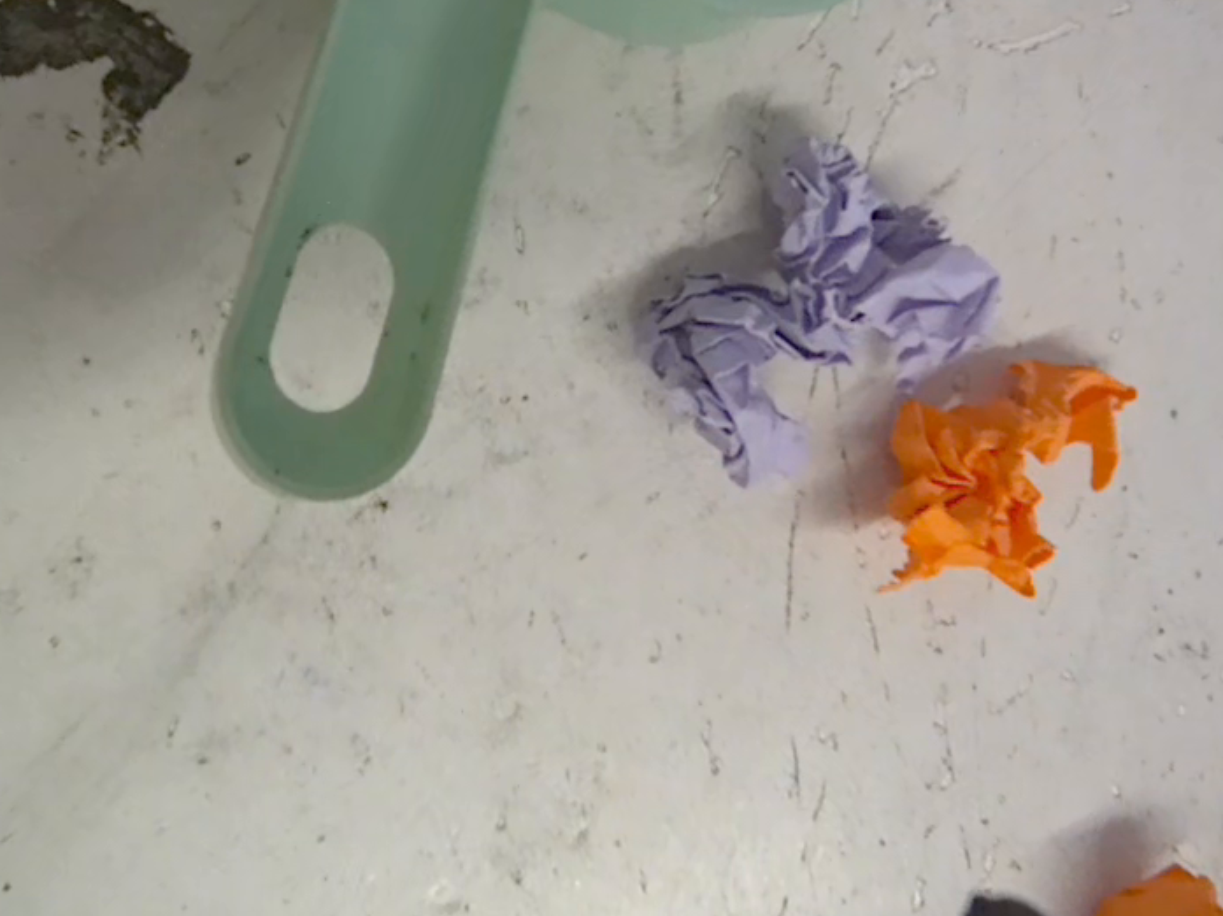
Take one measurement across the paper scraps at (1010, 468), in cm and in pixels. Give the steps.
Real size ≈ 3.9 cm
Edge pixels: (1005, 584), (1016, 363)
Size in pixels = √((1016 - 1005)² + (584 - 363)²) = 221 px
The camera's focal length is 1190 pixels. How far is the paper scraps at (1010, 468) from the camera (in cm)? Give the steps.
Distance from the camera = focal length × real size / size in pixels = 1190 × 3.9 / 221 = 21.0 cm
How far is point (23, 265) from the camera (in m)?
0.178
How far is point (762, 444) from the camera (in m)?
0.182
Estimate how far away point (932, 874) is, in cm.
21.2
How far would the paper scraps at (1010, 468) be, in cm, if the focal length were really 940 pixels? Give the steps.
Distance from the camera = focal length × real size / size in pixels = 940 × 3.9 / 221 = 16.6 cm
